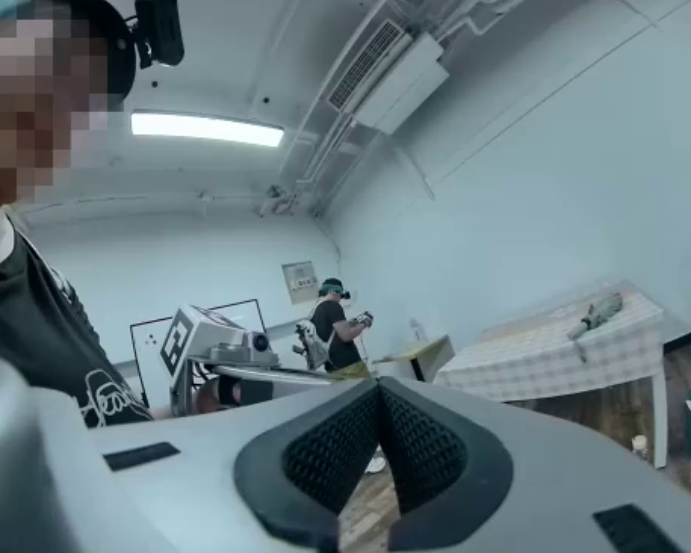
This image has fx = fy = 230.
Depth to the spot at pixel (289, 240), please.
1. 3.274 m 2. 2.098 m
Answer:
1.
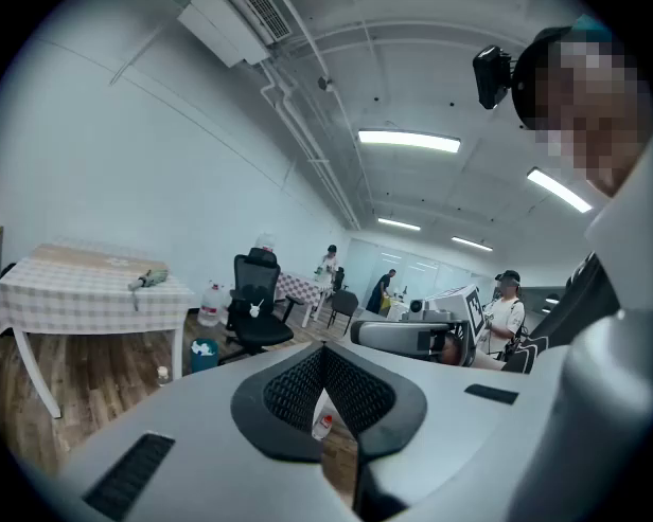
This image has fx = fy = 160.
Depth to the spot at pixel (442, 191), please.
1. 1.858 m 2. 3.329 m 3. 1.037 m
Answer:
2.
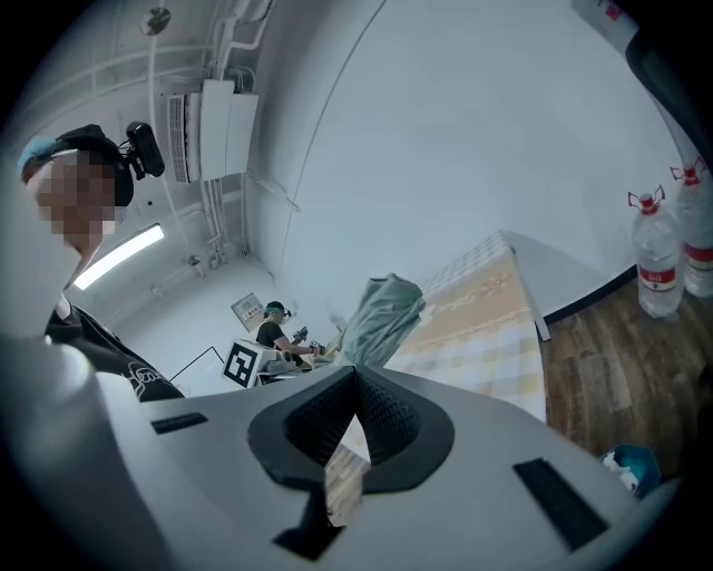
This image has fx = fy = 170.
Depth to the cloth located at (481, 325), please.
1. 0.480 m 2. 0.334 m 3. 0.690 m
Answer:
2.
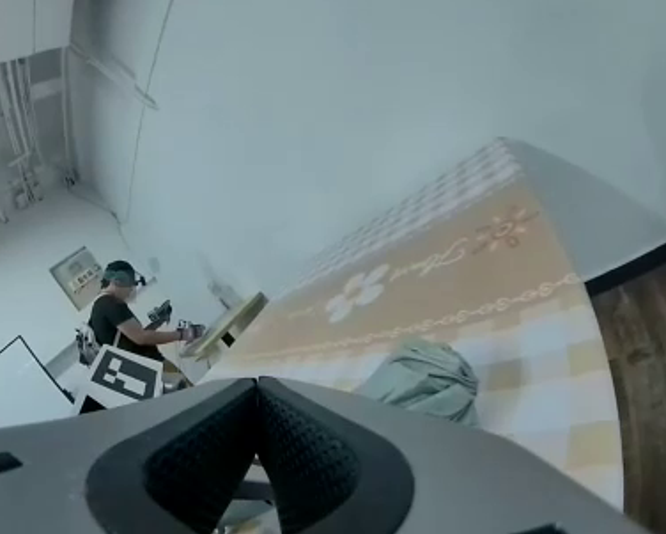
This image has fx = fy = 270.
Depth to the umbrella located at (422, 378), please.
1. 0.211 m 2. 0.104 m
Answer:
1.
